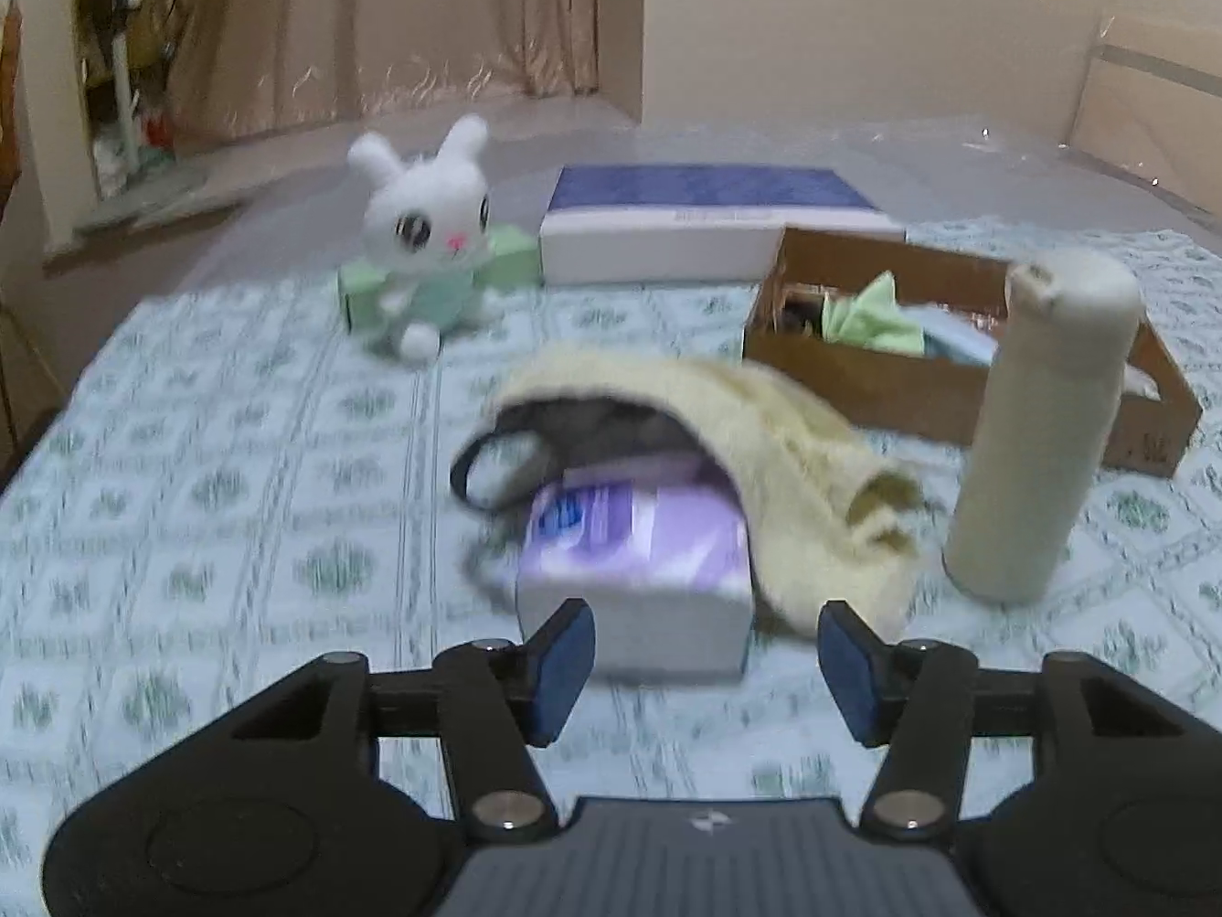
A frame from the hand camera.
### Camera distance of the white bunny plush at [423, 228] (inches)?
Estimated at 18.0 inches.

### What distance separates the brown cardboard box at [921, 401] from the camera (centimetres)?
About 43.7 centimetres.

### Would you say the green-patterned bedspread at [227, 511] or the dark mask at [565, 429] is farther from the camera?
The more distant is the green-patterned bedspread.

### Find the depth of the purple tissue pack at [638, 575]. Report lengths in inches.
I'd say 10.3 inches.

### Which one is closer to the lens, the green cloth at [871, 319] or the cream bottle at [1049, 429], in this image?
The cream bottle, it seems.

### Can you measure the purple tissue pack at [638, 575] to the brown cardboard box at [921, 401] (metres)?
They're about 0.256 metres apart.

